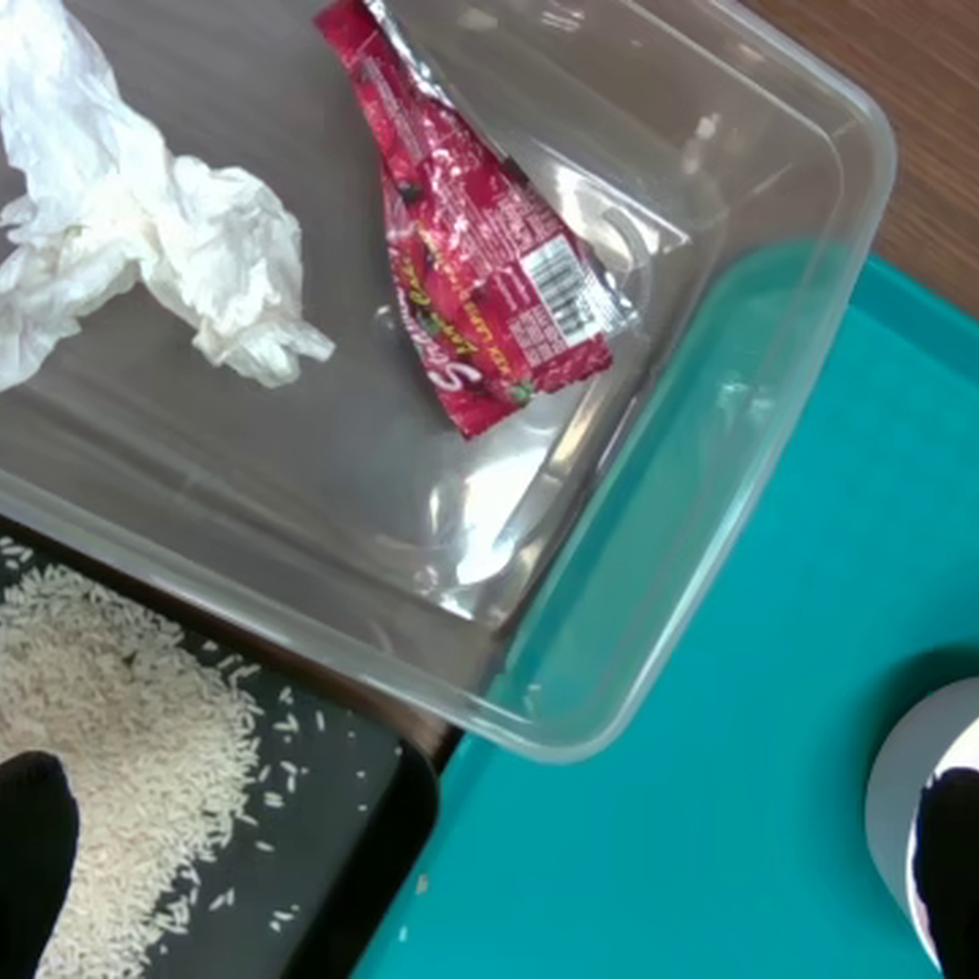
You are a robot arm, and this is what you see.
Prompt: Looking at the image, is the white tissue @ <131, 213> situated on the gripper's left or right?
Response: Left.

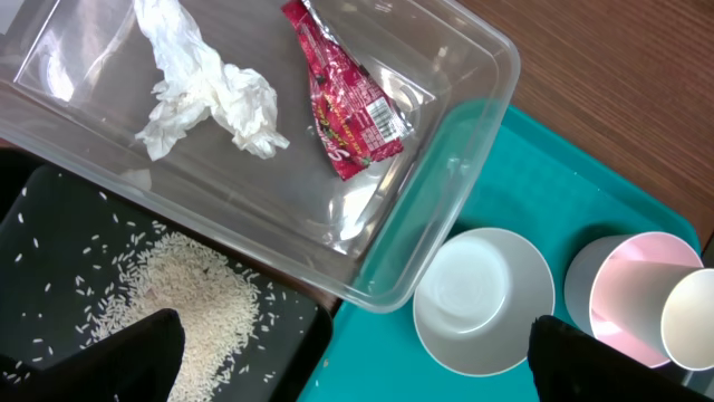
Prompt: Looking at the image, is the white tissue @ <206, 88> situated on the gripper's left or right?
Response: Left.

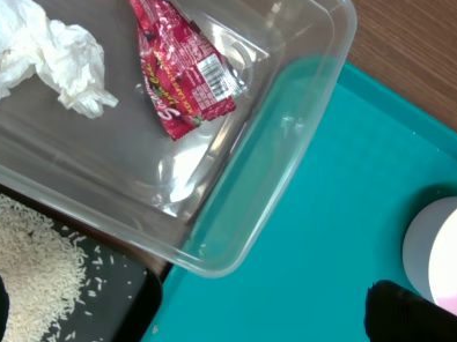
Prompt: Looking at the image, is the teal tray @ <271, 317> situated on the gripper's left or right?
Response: Right.

